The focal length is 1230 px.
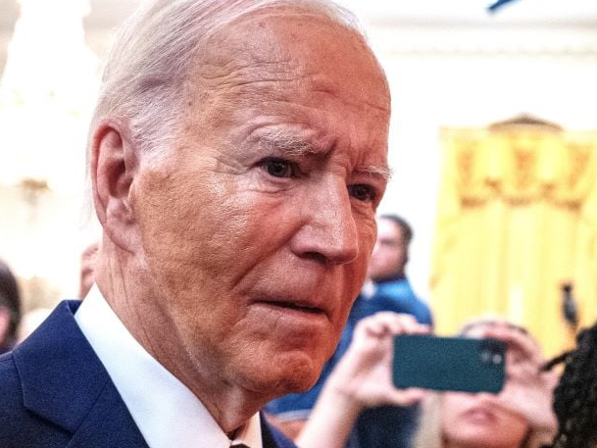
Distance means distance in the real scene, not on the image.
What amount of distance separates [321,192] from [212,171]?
0.39 feet

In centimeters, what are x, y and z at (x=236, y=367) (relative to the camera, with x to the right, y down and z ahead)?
(-7, 15, 130)

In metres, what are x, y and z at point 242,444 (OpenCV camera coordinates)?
(-0.06, 0.26, 1.43)

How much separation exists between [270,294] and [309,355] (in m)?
0.08

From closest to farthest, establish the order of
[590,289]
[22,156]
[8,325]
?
[8,325]
[22,156]
[590,289]

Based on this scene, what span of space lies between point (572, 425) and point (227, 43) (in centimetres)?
165

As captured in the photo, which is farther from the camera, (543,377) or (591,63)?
(591,63)

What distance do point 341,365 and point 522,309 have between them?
10513 mm

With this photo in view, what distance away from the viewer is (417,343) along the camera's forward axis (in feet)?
8.96

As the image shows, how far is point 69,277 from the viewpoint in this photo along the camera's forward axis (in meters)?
13.3

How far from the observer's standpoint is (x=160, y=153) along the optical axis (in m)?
1.34

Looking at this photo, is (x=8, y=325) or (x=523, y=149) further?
(x=523, y=149)

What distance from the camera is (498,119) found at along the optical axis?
43.8ft

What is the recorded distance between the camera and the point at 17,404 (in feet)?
4.26

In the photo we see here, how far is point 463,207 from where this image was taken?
531 inches

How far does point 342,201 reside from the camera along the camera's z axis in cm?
132

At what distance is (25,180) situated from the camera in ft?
32.6

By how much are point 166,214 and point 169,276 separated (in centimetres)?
7

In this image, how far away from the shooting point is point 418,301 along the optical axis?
199 inches

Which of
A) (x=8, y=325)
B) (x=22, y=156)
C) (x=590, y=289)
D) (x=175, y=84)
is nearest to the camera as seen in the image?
(x=175, y=84)

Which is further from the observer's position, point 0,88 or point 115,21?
point 115,21

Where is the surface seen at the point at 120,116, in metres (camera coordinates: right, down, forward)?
(-0.20, -0.12, 1.40)

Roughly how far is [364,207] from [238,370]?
0.81ft
